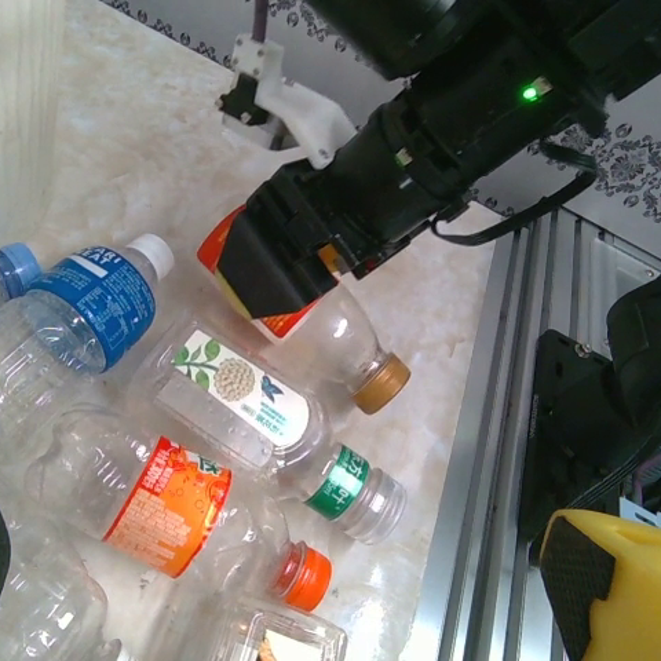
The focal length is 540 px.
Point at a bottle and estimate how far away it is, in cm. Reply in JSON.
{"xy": [124, 485], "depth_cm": 24.8}
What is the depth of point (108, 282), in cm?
29.5
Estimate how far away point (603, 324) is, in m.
0.509
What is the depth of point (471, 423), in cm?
39.6
